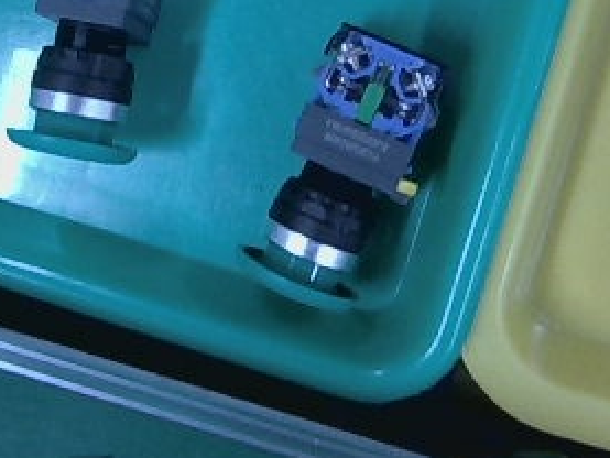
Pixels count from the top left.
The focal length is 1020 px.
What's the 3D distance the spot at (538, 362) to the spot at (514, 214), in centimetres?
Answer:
4.5 cm
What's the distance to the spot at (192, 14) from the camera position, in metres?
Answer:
0.313 m
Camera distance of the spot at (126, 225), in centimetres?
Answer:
32.7 cm
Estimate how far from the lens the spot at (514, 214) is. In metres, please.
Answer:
0.290 m
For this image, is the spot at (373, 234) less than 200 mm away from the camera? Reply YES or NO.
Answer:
NO
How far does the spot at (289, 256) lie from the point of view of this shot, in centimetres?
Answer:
29.2 cm
